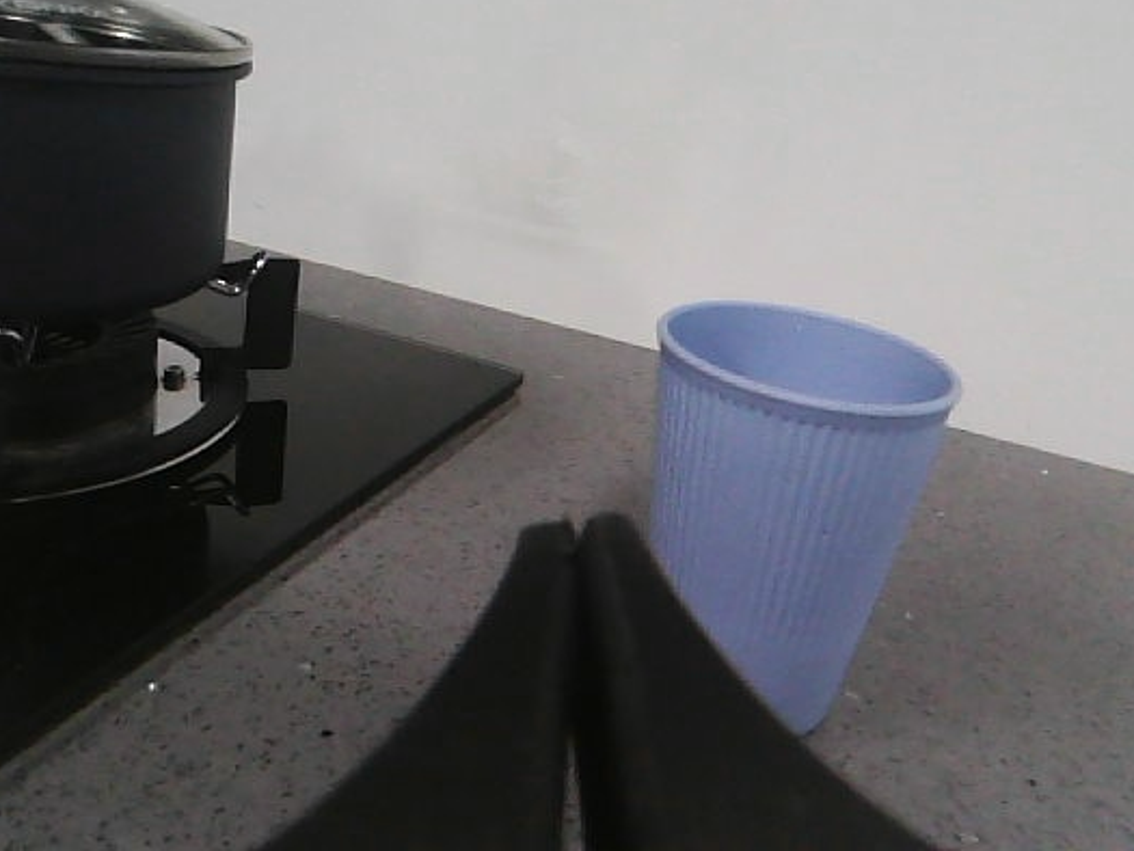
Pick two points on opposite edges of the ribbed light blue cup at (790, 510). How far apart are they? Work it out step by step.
Real span ≈ 6.6 cm
Endpoints: (658, 456), (893, 553)
Span in pixels = √((893 − 658)² + (553 − 456)²) = 254 px
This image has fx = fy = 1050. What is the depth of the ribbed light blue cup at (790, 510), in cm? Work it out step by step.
Distance from the camera = focal length × real span ÷ span in pixels = 1050 × 6.6 ÷ 254 = 27.3 cm
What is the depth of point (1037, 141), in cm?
52.9
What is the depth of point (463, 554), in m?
0.371
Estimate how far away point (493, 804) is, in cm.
6.1
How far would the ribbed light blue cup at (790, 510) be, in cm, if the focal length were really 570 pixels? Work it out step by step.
Distance from the camera = focal length × real span ÷ span in pixels = 570 × 6.6 ÷ 254 = 14.8 cm
